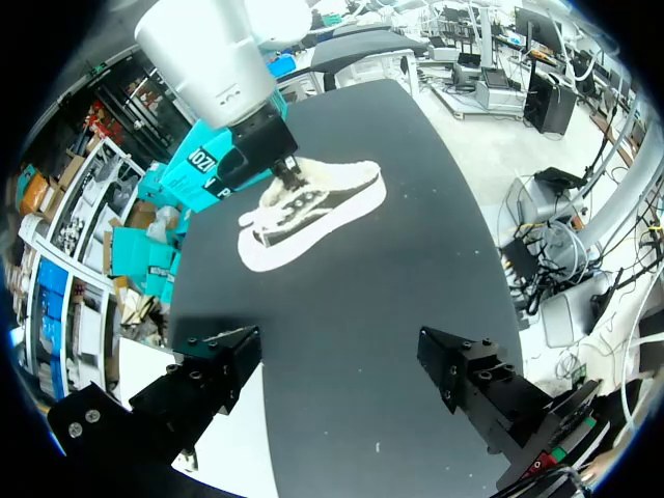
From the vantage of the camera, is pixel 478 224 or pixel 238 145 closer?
pixel 238 145

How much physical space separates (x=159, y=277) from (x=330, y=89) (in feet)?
5.25

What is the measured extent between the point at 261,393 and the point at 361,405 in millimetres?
153

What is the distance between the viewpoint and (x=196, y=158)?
0.37 m

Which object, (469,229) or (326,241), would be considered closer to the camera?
(469,229)

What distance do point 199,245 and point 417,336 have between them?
1.661 feet

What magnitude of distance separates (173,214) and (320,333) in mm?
2079

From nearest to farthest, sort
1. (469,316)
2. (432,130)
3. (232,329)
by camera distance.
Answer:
(469,316) → (232,329) → (432,130)

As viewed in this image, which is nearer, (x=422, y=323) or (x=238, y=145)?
(x=238, y=145)

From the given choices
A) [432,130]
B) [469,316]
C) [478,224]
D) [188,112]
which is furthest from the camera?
[188,112]

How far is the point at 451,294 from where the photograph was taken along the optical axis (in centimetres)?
26.1

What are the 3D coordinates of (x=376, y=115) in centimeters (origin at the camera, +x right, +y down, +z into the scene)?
(9.2, -35.1, 46.4)

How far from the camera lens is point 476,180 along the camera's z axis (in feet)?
3.66

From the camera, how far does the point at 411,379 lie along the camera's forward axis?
0.23 m

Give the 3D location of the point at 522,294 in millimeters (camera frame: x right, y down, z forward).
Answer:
(781, 163, 683)

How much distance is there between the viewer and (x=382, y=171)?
1.240 feet

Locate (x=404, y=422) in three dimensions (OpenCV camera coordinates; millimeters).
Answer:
(82, 212, 210)

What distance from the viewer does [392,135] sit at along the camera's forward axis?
0.41m

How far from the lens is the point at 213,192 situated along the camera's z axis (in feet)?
1.55

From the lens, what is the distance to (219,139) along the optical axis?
349 mm

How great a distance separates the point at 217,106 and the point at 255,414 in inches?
16.13

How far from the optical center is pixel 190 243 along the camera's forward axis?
48.2 centimetres

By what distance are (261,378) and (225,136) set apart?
1.456 feet
